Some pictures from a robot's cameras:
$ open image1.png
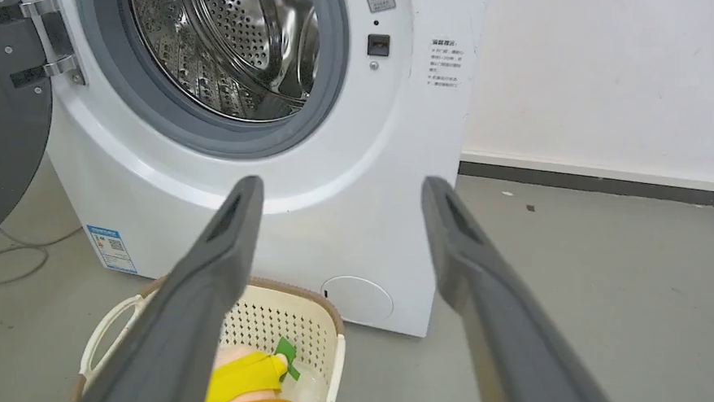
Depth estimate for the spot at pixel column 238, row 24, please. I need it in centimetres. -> 75 centimeters
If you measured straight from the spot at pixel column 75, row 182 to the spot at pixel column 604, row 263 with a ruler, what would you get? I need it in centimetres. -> 99 centimeters
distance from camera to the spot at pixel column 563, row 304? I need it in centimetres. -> 75 centimeters
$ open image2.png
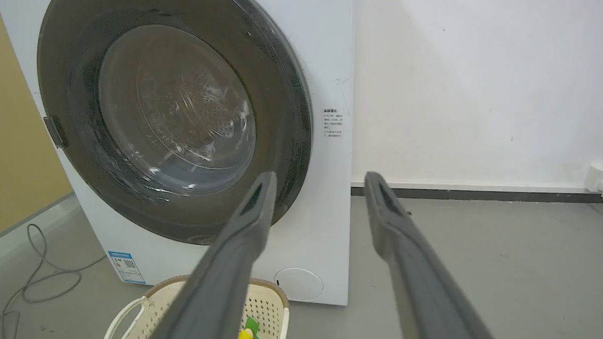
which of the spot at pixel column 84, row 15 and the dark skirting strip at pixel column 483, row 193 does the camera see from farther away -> The dark skirting strip at pixel column 483, row 193
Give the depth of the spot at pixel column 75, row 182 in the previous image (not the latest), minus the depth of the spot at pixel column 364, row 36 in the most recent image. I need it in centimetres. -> -18 centimeters
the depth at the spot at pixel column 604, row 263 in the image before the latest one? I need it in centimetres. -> 84 centimeters
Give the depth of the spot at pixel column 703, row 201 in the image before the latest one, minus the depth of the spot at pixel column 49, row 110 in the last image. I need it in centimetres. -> 49 centimeters
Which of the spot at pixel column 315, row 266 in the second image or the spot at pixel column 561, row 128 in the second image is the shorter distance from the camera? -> The spot at pixel column 315, row 266 in the second image
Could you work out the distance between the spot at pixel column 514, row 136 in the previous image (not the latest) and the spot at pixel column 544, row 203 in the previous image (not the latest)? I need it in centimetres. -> 18 centimeters
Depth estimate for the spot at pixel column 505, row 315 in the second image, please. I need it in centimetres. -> 58 centimeters
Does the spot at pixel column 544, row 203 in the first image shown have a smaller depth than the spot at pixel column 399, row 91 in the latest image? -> No
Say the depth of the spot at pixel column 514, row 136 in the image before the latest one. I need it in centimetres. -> 95 centimeters
